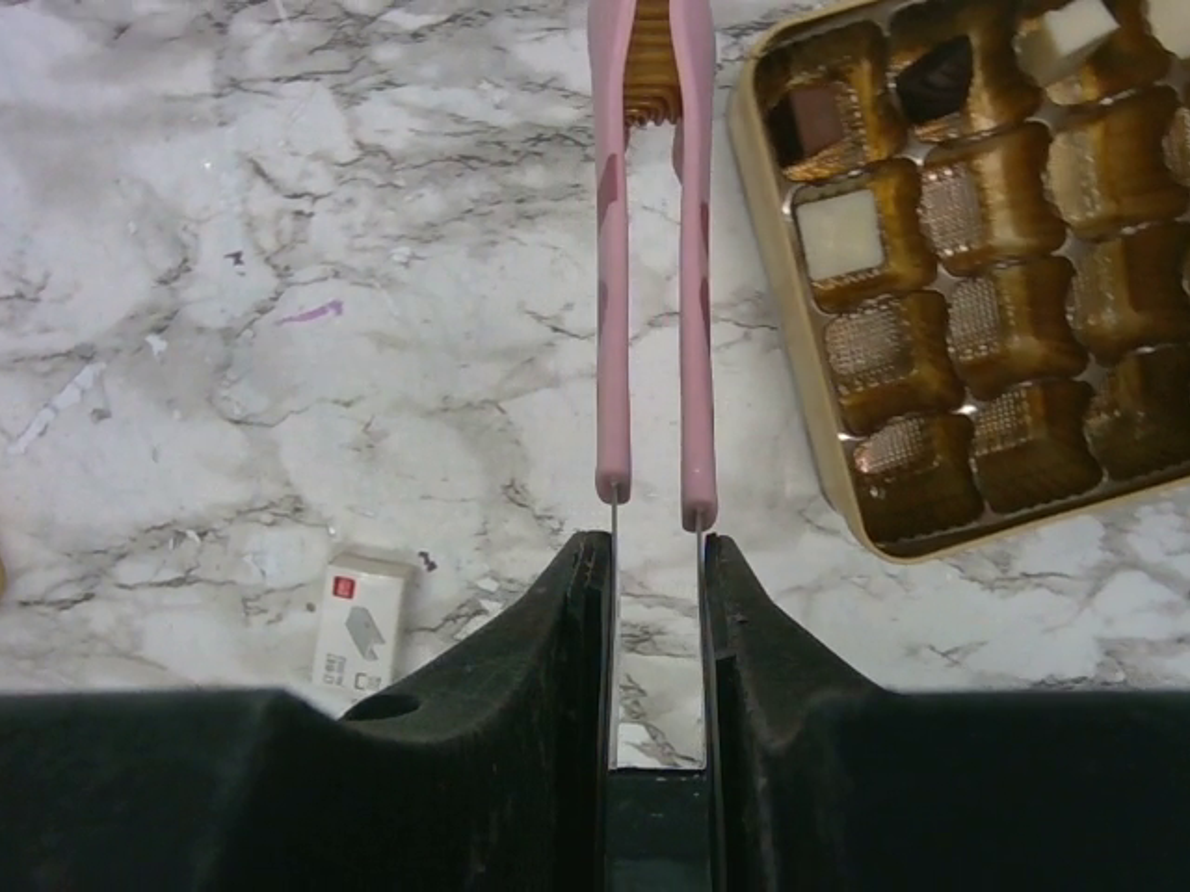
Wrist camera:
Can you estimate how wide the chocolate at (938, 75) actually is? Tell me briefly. The width of the chocolate at (938, 75) is 1.1 in.
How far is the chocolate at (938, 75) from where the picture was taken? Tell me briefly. From where the picture was taken, the chocolate at (938, 75) is about 10.6 in away.
